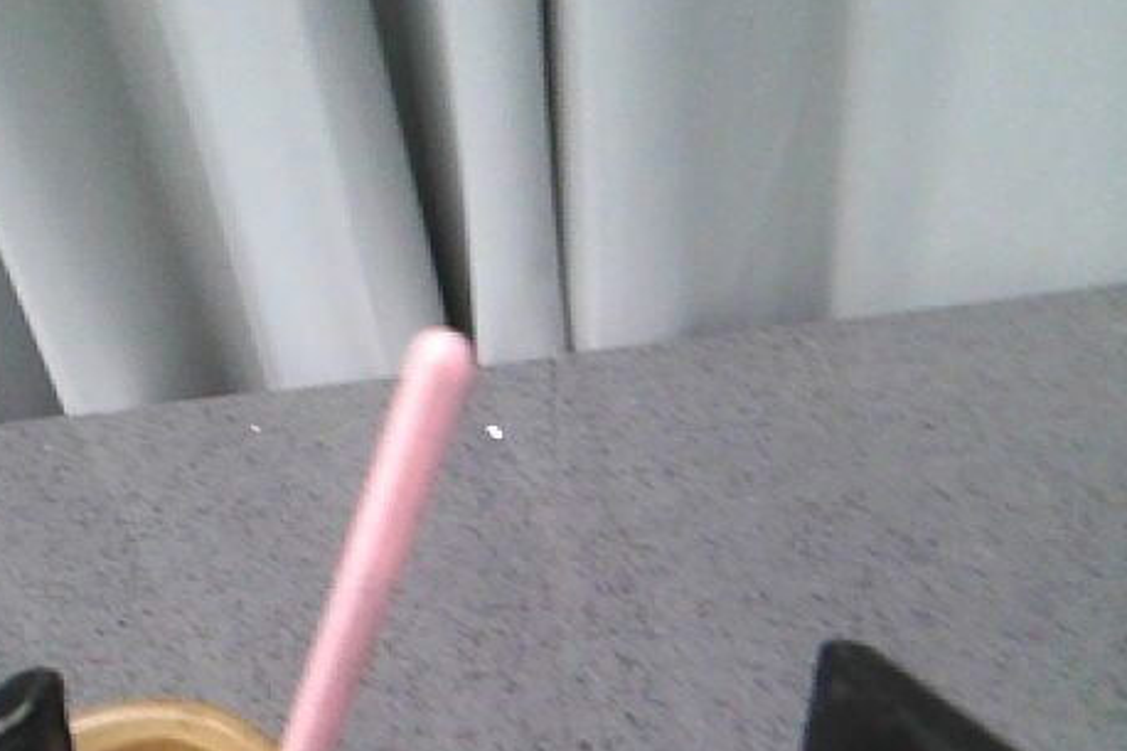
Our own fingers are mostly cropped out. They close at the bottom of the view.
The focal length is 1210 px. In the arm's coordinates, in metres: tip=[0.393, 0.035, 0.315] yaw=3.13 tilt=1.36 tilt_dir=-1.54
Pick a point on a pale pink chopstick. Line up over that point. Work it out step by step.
Pale pink chopstick: at (434, 380)
Where the gripper would land: below the picture
Offset right in the picture ~ 0.001 m
Offset up in the picture ~ 0.050 m
Picture right, in the arm's axes = (cos(yaw), sin(yaw)) = (cos(3.13), sin(3.13)) = (-1.000, 0.012)
Picture up, in the arm's axes = (-sin(yaw), cos(yaw)) = (-0.012, -1.000)
Move = offset right * picture right + offset up * picture up = 0.001 * (-1.000, 0.012) + 0.050 * (-0.012, -1.000) = (-0.002, -0.050) m
Goal = tip + move = (0.393, 0.035) + (-0.002, -0.050) = (0.391, -0.015) m
Distance to move = sqrt((-0.002)**2 + (-0.050)**2) = 0.050 m
Lined up before the move (within 0.02 m)? 0.050 >= 0.02, so no
